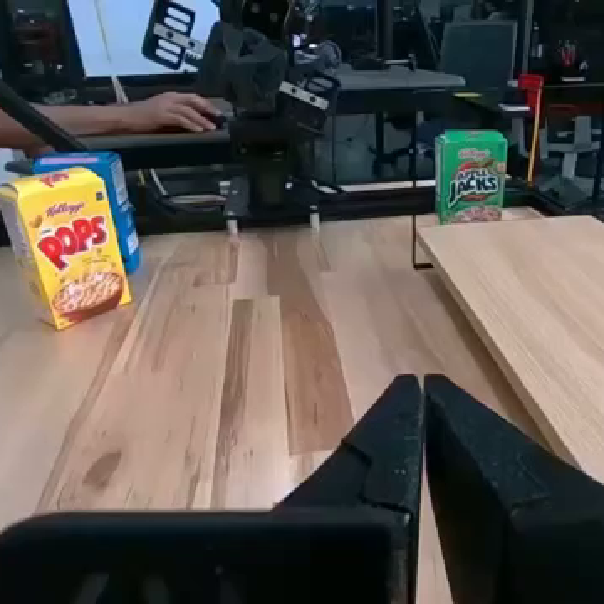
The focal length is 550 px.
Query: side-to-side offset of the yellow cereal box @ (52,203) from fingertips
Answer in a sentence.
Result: To line the gripper up with the yellow cereal box @ (52,203), it needs to move 276 millimeters to the left.
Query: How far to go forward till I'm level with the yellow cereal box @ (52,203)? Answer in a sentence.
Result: Measured along the approach axis, the fingertips are short of the yellow cereal box @ (52,203) by 350 millimeters.
